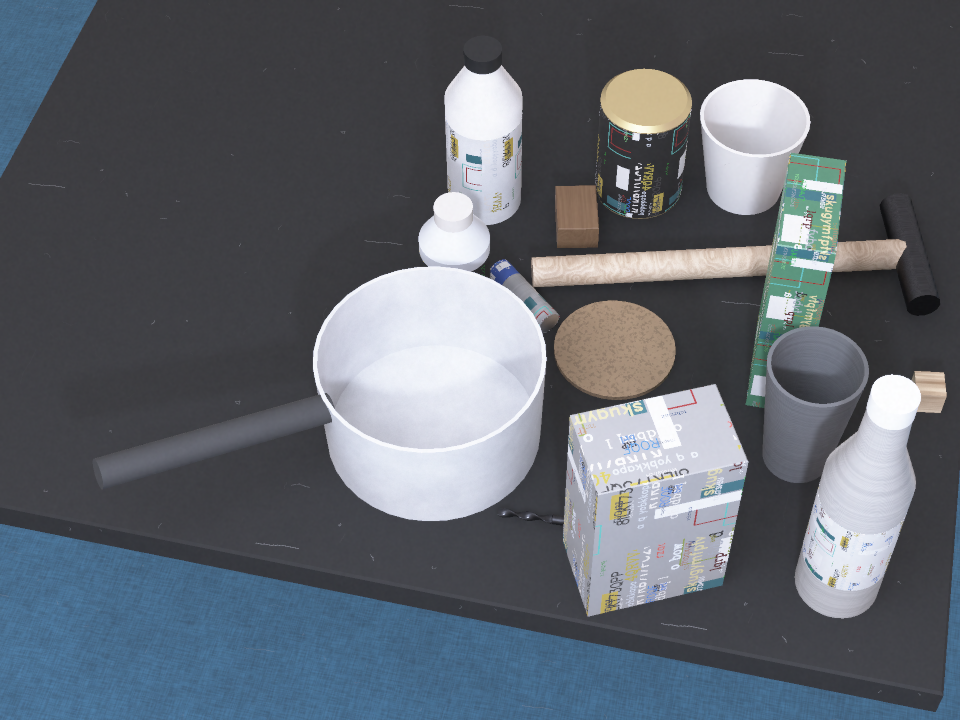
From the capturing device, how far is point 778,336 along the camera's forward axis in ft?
4.069

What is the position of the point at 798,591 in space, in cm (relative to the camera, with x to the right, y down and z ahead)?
(22.9, 16.7, 121.5)

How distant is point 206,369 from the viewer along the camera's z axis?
1342 mm

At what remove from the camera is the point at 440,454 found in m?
1.180

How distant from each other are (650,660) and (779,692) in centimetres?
16.3

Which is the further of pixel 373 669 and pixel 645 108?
pixel 373 669

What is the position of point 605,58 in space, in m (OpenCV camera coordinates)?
(0.115, -0.277, 1.552)

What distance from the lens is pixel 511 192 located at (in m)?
1.412

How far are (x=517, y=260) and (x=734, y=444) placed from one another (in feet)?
1.195

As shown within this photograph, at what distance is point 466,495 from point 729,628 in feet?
0.692

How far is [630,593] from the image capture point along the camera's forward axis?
46.96 inches

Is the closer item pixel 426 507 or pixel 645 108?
pixel 426 507

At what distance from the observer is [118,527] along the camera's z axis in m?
1.254

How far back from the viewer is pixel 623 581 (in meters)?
1.176

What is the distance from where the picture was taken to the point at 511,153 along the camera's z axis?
1375 millimetres

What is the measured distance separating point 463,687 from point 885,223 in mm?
940

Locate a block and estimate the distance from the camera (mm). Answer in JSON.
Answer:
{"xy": [576, 216], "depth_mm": 1402}

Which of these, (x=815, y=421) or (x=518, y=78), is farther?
(x=518, y=78)
